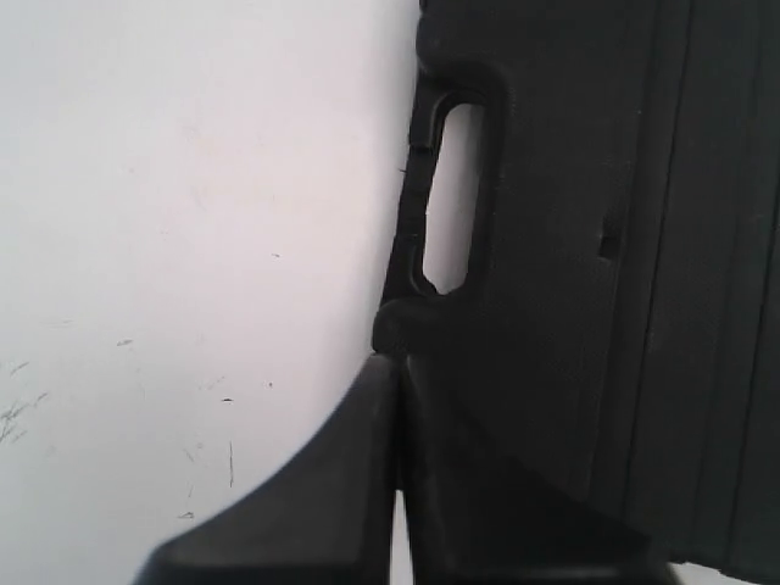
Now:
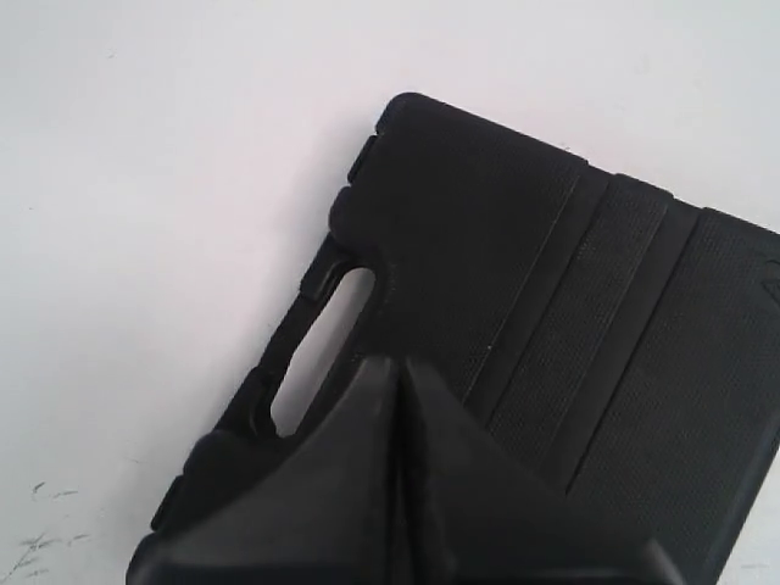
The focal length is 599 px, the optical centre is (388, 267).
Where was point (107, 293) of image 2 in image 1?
out of view
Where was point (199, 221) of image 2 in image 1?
[35, 106]
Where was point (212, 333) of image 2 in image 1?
[79, 198]
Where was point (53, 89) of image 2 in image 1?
out of view
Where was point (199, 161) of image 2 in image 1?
[18, 53]
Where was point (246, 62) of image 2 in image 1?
out of view
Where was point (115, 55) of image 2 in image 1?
out of view
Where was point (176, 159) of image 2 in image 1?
out of view
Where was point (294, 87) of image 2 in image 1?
out of view
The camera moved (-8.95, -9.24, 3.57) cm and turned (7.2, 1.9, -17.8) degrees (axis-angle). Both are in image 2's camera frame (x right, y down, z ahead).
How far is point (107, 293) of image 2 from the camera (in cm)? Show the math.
Same point in image 1: out of view, so can't triangulate
Depth ≈ 35.6 cm
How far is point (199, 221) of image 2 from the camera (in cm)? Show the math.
Same point in image 1: (35, 106)
Lens distortion: small
With the camera's turn undone = (35, 106) rotated by (-7.2, -1.9, 17.8) degrees = (75, 81)
Disparity in y = 81 − 221 = -140 px
Pixels from centre = 81 − 267 = -186 px
Depth = (focal length × move down − pixels from centre × move ahead) ÷ disparity = (599 × (-9.24) − (-186) × 3.57) ÷ (-140) = (-5534.76 − (-664.02)) ÷ (-140) = -4870.74 ÷ (-140) = 34.8 cm
